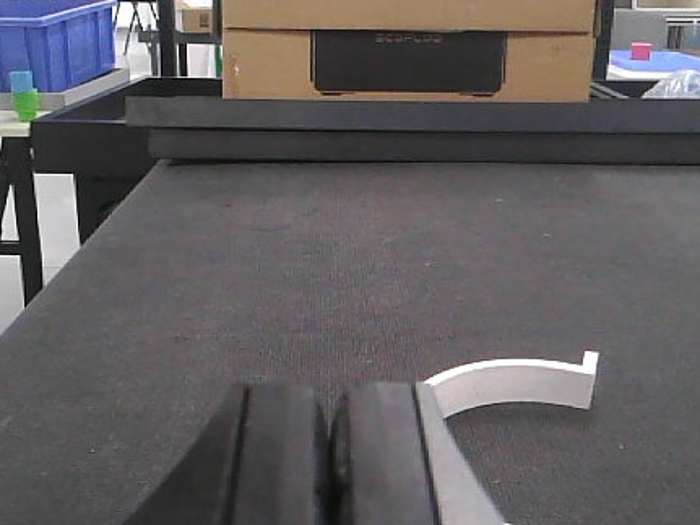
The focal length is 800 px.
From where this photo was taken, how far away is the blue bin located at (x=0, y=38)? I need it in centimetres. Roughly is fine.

Approximately 153cm.

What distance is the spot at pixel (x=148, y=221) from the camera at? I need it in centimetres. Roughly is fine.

Its depth is about 79cm.

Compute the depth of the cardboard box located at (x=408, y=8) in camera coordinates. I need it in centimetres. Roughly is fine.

Roughly 98cm from the viewpoint.

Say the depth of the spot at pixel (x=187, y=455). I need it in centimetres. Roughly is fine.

It's roughly 10cm from the lens.

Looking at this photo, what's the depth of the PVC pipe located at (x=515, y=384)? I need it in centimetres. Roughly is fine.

Estimated at 47cm.

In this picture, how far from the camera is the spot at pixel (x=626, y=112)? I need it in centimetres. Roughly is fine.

100cm from the camera.

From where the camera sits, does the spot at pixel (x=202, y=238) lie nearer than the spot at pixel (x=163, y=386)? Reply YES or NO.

NO.

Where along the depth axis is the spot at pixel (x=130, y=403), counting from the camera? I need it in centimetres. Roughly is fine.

47cm, roughly.

